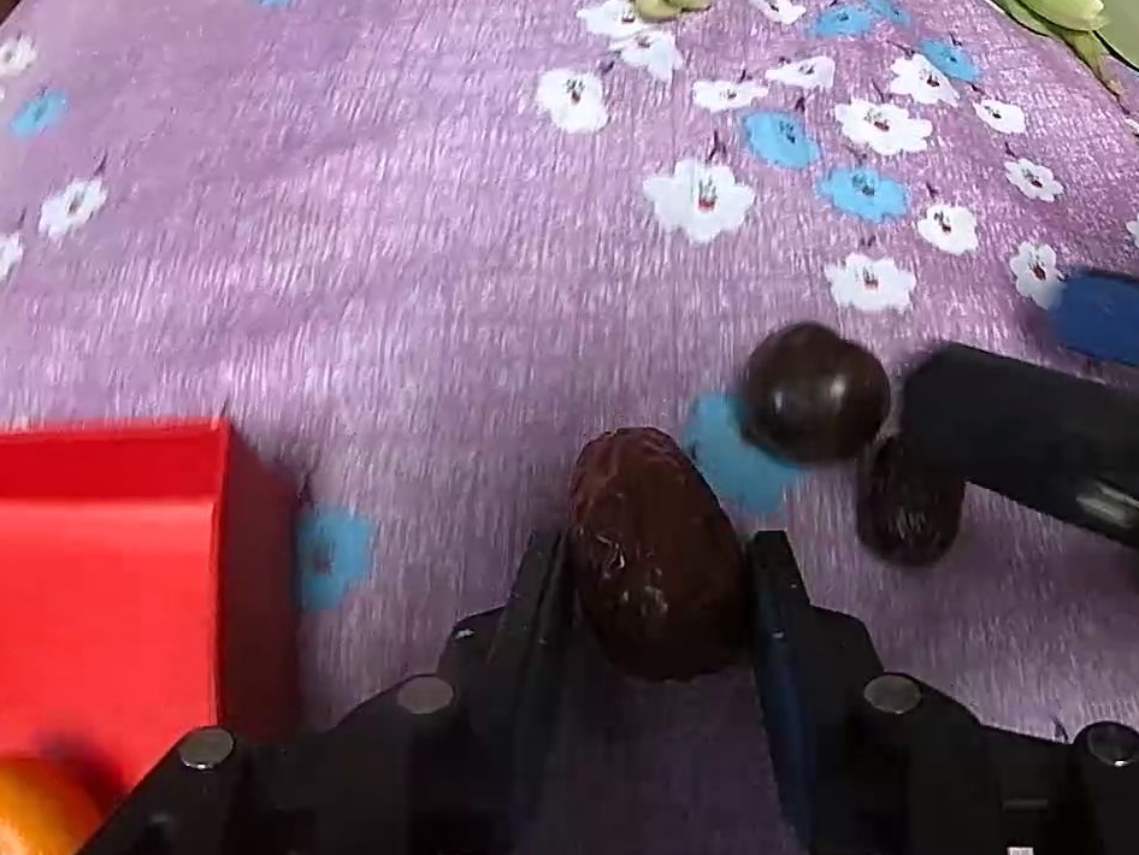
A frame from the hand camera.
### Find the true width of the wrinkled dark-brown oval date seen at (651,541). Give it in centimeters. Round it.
3 cm.

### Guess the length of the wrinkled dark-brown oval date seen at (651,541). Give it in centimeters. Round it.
4 cm.

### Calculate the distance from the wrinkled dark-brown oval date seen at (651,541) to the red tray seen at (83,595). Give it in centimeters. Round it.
12 cm.

